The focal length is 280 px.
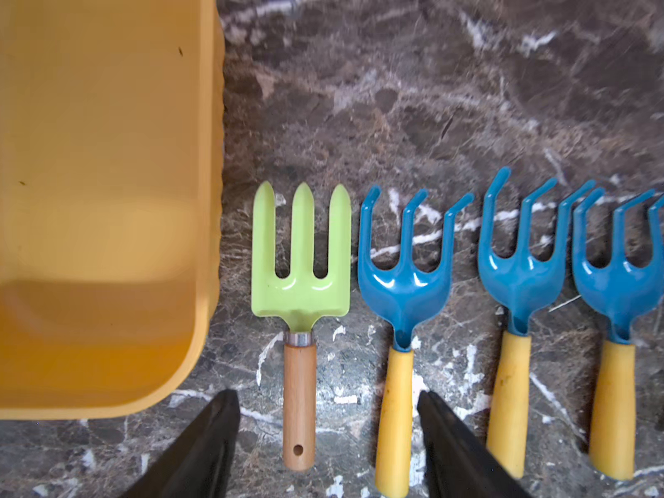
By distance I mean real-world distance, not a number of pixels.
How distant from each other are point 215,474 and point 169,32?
22.4 cm

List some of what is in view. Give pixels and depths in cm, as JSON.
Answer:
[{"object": "wooden handle", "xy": [299, 399], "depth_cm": 18.4}]

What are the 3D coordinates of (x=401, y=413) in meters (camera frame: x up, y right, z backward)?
(-0.109, 0.049, -0.198)

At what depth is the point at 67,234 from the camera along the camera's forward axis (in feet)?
0.60

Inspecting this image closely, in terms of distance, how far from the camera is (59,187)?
0.18m

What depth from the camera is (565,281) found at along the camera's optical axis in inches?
8.77

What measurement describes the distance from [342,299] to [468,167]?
0.13 meters

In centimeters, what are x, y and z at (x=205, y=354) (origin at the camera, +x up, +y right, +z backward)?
(-7.1, -9.1, -19.9)

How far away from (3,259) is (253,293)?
0.16 m

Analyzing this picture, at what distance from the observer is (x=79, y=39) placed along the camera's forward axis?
0.562 ft

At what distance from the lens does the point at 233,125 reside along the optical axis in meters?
0.18

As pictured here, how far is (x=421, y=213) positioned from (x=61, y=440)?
299 mm

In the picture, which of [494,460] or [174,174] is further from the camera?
[174,174]

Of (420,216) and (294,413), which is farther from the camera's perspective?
(420,216)

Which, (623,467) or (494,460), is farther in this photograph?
(623,467)

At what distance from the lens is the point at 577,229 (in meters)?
0.22

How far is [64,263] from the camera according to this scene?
0.18 meters

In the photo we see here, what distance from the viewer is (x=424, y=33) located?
0.631 ft
